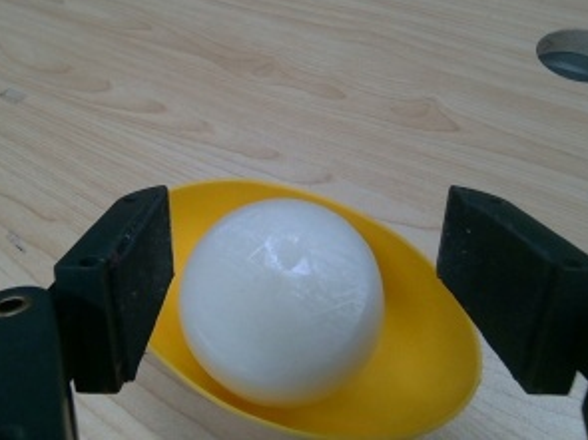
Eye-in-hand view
Question: Which direction on screen, down or up, brings the small yellow bowl at (407, 393) to the white ball?
(A) down
(B) up
Answer: B

Question: Is the white ball narrow enough to fit between fingers with a 10 cm opening?
(A) Yes
(B) No
Answer: A

Question: In the picture, would the white ball be moved right or left to get to the small yellow bowl at (407, 393)?
(A) right
(B) left
Answer: A

